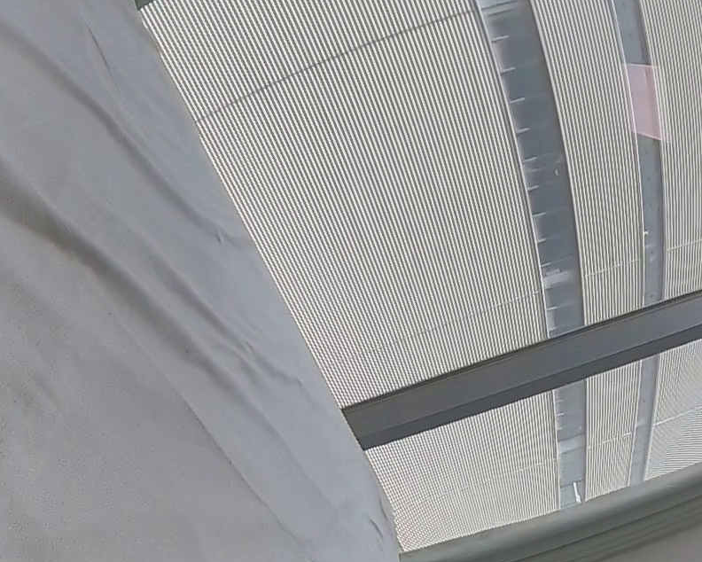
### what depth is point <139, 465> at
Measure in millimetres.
358mm.

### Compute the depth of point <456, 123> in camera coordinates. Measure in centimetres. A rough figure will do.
121cm.

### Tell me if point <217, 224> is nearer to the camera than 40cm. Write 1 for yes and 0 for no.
0

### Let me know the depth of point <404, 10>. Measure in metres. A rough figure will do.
1.08m.

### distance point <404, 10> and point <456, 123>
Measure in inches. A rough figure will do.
12in.

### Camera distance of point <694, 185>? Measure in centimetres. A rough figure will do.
134cm.

